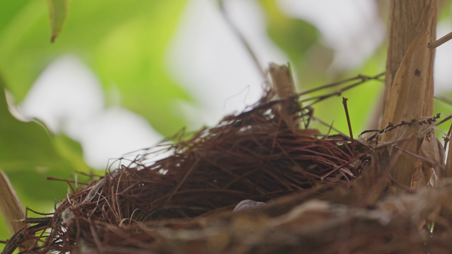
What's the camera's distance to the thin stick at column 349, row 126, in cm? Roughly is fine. 18
